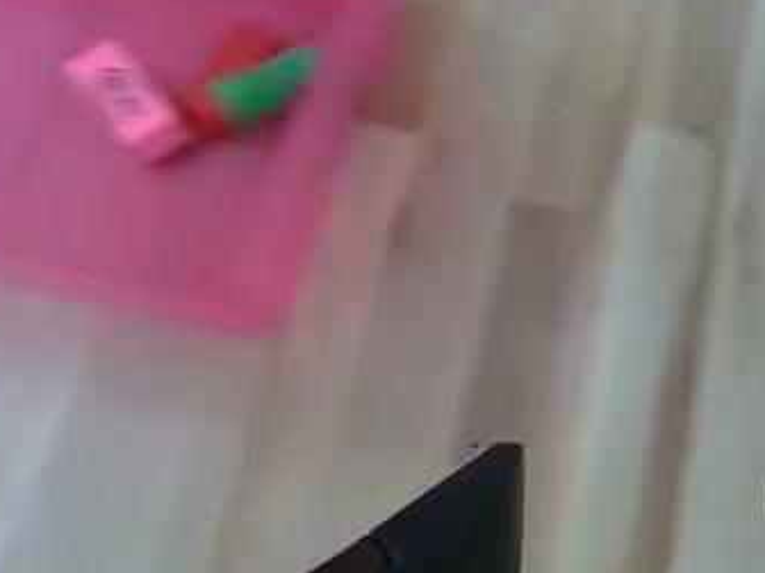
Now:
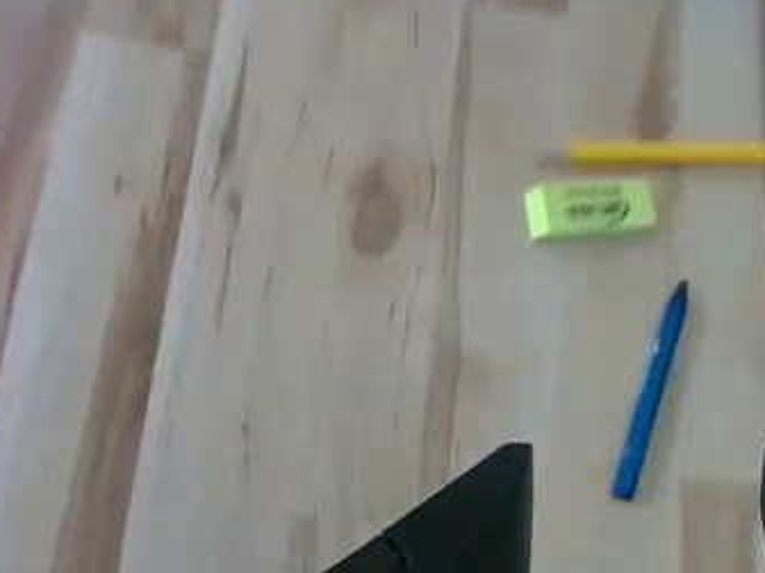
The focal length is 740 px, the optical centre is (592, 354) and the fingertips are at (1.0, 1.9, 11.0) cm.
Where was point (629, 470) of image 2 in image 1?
out of view
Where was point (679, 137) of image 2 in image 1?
out of view
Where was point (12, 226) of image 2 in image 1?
[589, 274]
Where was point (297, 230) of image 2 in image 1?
out of view
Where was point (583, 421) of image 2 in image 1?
out of view
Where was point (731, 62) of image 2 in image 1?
out of view
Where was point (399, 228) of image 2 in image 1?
out of view
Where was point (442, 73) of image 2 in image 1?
out of view
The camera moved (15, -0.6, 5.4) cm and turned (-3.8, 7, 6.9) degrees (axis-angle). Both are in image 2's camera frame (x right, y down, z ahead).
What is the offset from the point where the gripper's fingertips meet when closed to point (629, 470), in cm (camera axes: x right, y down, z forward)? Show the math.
Same point in image 1: out of view, so can't triangulate
Depth ≈ 26.5 cm
Right of the camera = (x - centre x) * depth / focal length = (629 - 592) * 26.5 / 740 = 1.3 cm
Down from the camera = (y - centre y) * depth / focal length = (470 - 354) * 26.5 / 740 = 4.2 cm
Offset = (right, down, depth) - fingertips = (1.3, 4.2, 26.5) - (1.0, 1.9, 11.0) = (0.3, 2.3, 15.5) cm
Between the fingers? no
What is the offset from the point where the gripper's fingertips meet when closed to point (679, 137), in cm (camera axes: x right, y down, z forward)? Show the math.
Same point in image 1: out of view, so can't triangulate
Depth ≈ 30.8 cm
Right of the camera = (x - centre x) * depth / focal length = (679 - 592) * 30.8 / 740 = 3.6 cm
Down from the camera = (y - centre y) * depth / focal length = (137 - 354) * 30.8 / 740 = -9.0 cm
Offset = (right, down, depth) - fingertips = (3.6, -9.0, 30.8) - (1.0, 1.9, 11.0) = (2.6, -10.9, 19.8) cm
Between the fingers? no
